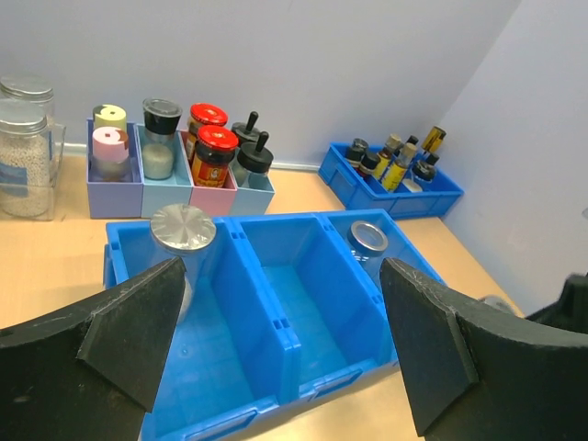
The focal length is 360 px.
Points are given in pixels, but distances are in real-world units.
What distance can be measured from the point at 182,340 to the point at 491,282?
696 millimetres

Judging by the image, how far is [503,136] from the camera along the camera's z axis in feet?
2.744

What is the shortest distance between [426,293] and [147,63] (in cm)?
63.5

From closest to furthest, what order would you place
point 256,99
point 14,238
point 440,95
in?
point 14,238 → point 256,99 → point 440,95

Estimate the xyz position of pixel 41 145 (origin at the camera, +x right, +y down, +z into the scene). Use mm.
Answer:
(-322, -101, 449)

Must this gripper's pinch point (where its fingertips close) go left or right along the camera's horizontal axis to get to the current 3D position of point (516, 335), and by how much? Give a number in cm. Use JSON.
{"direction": "right", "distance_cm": 4.8}

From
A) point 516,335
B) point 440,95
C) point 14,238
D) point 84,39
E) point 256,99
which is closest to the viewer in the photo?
point 516,335

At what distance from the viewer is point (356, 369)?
1.465 ft

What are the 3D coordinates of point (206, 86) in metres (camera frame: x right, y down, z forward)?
(-0.165, -0.255, 0.656)

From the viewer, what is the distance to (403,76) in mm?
810

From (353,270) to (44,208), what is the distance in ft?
1.427

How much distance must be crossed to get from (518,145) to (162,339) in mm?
905

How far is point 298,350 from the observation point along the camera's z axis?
0.377m

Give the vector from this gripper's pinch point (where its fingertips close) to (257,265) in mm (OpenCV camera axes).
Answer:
(-41, 32, 290)

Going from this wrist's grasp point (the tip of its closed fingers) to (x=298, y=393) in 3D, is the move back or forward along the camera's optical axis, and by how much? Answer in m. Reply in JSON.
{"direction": "forward", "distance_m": 0.243}

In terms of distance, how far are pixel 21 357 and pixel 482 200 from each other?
96.8 centimetres

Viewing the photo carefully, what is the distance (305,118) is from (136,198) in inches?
16.20

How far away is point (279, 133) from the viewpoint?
0.793 metres

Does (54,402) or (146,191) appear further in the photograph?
(146,191)

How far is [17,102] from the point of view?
1.408ft

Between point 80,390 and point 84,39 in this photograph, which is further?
point 84,39

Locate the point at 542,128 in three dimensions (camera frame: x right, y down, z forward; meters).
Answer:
(0.530, -0.210, 0.765)

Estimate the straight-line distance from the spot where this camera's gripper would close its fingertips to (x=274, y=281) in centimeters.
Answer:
43.3

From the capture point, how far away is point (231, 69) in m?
0.652

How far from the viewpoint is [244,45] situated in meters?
0.631

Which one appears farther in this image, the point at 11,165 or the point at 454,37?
the point at 454,37

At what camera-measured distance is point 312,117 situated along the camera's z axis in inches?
31.27
